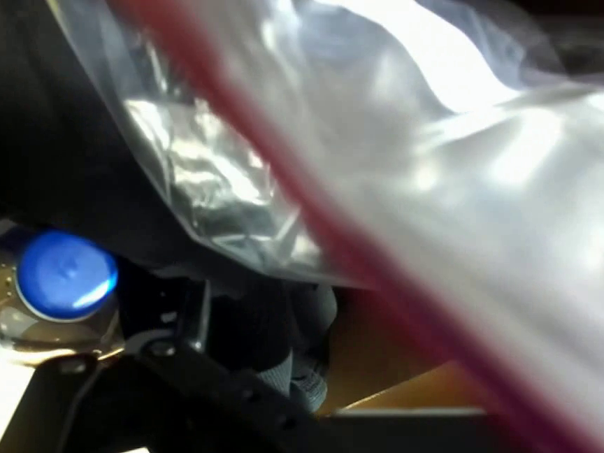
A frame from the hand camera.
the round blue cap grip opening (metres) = 0.030
